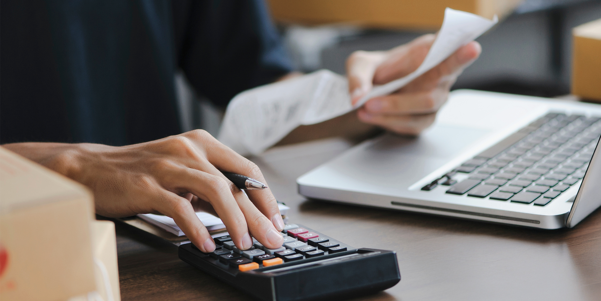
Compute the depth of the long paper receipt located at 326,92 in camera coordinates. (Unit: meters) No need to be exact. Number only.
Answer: 0.77
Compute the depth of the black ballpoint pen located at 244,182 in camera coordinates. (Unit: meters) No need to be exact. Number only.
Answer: 0.54
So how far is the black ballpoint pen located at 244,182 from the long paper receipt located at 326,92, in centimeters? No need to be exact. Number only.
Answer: 25
